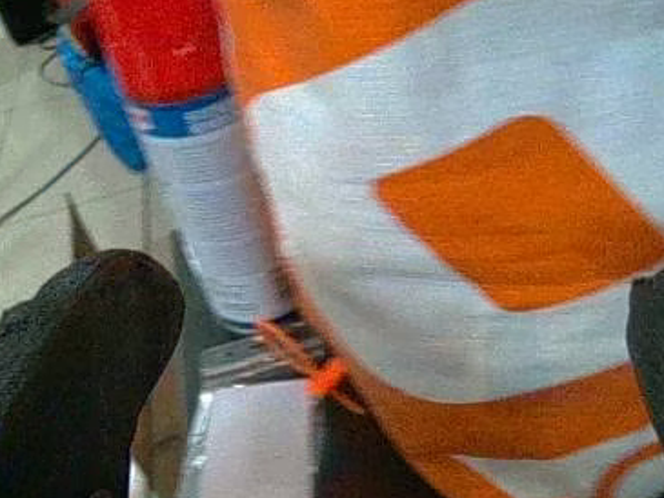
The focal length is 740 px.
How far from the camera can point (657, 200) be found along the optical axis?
19.5 centimetres

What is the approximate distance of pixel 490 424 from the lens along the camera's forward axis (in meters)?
0.26

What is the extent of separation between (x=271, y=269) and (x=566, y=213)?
0.19 meters

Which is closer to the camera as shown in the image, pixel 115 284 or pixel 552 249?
pixel 115 284

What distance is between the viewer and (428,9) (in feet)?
0.56

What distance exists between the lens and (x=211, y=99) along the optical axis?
0.30m

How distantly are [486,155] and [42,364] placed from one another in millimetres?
143

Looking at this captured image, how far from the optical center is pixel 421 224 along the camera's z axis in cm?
20.7

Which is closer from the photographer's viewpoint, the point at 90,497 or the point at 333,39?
the point at 90,497

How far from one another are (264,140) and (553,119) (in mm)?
89

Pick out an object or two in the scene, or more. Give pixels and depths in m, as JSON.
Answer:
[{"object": "red-capped spray can", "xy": [181, 108], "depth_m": 0.300}]

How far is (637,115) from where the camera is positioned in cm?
18.3

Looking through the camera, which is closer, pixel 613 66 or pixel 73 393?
pixel 73 393

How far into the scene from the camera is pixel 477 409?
0.825ft

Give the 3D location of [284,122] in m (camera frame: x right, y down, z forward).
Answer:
(-0.014, -0.036, 0.212)

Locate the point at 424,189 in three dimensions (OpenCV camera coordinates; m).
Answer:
(0.025, -0.016, 0.200)

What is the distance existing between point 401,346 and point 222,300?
0.17 meters

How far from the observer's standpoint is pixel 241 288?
1.228 ft
